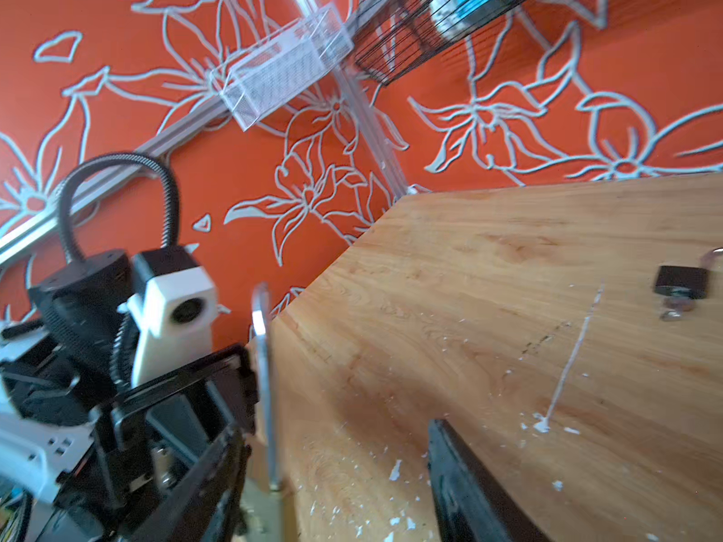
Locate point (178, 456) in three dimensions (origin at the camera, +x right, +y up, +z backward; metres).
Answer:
(-0.104, -0.098, -0.167)

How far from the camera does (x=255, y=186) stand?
2.304ft

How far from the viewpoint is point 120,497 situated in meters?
0.18

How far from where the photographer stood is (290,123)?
0.72 m

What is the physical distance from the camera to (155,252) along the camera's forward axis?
0.549ft

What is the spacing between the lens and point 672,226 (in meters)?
0.36

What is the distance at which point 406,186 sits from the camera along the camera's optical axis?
88.0 cm

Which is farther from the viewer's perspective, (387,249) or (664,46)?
(387,249)

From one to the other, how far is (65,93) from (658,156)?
0.96m

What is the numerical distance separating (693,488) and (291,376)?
1.467 ft

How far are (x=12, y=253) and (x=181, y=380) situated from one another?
592 millimetres

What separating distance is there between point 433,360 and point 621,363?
6.89 inches

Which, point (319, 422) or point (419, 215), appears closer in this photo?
point (319, 422)

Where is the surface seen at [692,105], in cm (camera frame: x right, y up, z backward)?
(38.8, 18.4, -38.6)

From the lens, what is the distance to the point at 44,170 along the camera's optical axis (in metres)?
0.51

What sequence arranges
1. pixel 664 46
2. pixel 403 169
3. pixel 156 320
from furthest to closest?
pixel 403 169, pixel 664 46, pixel 156 320

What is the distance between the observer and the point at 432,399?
35.1 centimetres
